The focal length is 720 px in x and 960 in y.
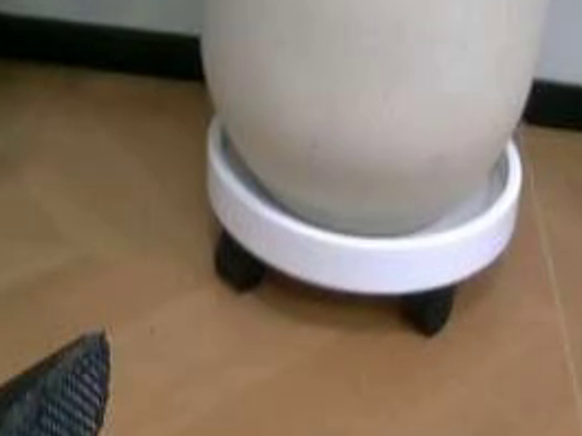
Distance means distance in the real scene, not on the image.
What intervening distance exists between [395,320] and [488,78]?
24.7cm

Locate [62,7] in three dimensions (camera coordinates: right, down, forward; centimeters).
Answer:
(-38.6, -26.5, 128.9)

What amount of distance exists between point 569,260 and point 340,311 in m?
0.333

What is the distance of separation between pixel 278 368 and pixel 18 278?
13.35 inches

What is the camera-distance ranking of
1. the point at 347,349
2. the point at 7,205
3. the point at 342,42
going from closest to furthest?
1. the point at 342,42
2. the point at 347,349
3. the point at 7,205

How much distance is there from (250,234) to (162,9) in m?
0.566

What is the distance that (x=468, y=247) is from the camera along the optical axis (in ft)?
2.543

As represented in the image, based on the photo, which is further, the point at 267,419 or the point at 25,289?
the point at 25,289

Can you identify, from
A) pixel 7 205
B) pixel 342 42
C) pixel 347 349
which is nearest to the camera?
pixel 342 42

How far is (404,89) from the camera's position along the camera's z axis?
68.2 cm

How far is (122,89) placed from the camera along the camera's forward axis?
124.9 centimetres

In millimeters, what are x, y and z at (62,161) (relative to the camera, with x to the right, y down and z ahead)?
(-330, -58, 1078)

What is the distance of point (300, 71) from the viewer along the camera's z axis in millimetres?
694

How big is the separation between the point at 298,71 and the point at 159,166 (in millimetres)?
436

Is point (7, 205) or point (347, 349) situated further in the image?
point (7, 205)

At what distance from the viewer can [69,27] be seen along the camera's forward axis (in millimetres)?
1288

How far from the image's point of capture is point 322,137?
2.336 feet

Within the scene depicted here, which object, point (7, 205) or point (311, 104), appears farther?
point (7, 205)

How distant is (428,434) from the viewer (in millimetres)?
710

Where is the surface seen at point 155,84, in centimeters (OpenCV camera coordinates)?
(-22.9, -16.7, 127.2)

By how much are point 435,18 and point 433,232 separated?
7.40 inches

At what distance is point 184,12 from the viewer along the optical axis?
49.57 inches

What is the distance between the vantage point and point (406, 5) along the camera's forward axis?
2.135ft
